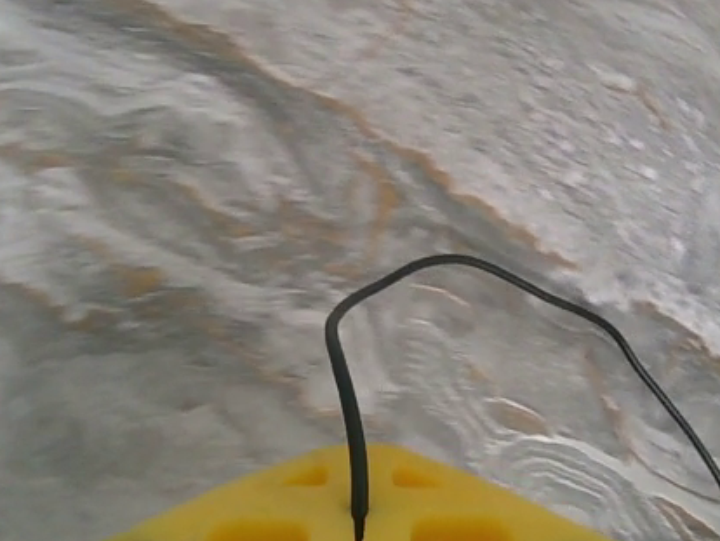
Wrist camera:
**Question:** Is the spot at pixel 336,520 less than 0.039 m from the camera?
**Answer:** nope

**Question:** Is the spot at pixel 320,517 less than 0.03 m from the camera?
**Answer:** nope

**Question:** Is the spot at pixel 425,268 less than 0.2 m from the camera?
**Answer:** yep

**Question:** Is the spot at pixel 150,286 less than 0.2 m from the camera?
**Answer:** yep

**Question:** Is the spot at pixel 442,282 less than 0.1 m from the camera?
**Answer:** nope

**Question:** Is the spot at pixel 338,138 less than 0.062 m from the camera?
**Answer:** nope

